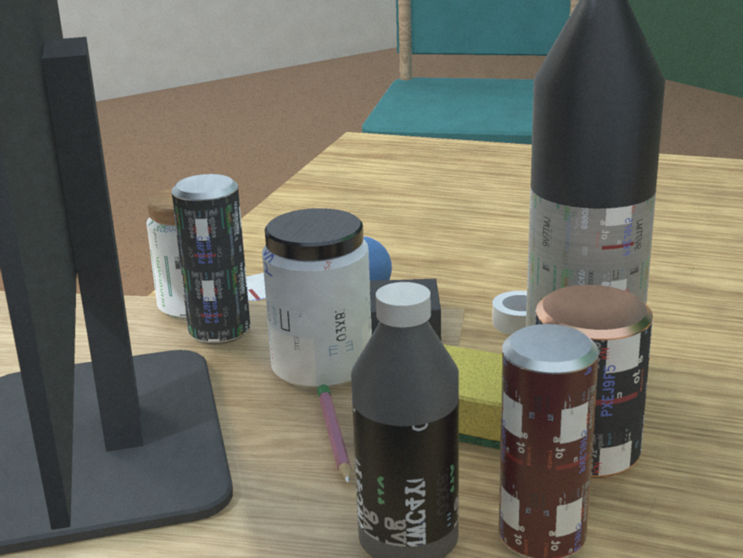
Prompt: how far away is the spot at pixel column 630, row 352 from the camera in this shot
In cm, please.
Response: Approx. 65.9 cm

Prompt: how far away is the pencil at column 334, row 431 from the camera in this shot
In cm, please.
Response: Approx. 73.9 cm

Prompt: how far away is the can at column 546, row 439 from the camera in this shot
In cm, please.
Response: Approx. 58.5 cm

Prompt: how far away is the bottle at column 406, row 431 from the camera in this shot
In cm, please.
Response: Approx. 58.2 cm

